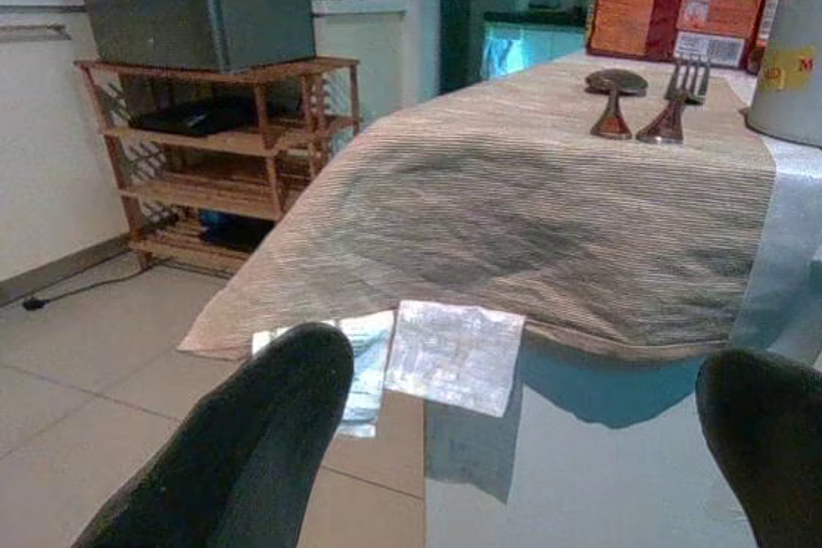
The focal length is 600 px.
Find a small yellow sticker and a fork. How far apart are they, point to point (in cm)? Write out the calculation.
Small yellow sticker: at (787, 71), depth ≈ 27.9 cm
Fork: at (682, 93), depth ≈ 37.7 cm
Gap across the image ≈ 3.1 cm
Depth gap = 37.7 - 27.9 = 9.8 cm
Straight-line distance = √(gap across the image² + depth gap²) = √(3.1² + 9.8²) = 10.3 cm
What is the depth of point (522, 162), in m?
0.27
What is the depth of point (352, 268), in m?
0.31
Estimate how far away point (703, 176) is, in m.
0.25
